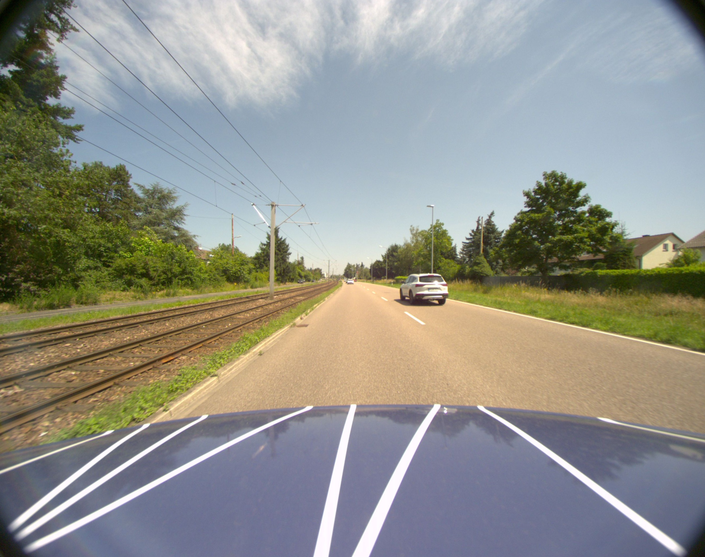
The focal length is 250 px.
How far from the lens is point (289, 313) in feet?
40.0

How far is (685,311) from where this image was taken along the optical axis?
29.0 ft

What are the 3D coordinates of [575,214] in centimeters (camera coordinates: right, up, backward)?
(1715, 513, -1917)

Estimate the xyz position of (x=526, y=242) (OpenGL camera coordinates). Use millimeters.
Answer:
(13195, 2977, -18925)

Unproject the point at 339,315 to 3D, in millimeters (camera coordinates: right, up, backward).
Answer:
(-654, -1564, -11459)

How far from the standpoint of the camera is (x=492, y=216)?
1525 inches

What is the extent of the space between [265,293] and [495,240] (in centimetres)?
3356

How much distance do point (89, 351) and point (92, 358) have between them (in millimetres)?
622

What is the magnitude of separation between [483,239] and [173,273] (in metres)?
40.7

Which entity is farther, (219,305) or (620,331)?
(219,305)

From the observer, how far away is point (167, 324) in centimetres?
941

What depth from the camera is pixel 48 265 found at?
1432cm

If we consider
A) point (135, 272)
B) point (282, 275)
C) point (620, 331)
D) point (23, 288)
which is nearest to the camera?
point (620, 331)

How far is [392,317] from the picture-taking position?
10.7 meters

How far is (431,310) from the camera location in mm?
12585

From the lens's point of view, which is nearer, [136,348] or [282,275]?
[136,348]

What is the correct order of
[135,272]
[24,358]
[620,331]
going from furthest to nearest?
[135,272], [620,331], [24,358]

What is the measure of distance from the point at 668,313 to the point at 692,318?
0.90m

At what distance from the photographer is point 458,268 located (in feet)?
130

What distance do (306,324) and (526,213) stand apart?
75.7 ft

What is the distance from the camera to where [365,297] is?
876 inches

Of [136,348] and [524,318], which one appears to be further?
[524,318]

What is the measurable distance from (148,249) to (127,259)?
192cm
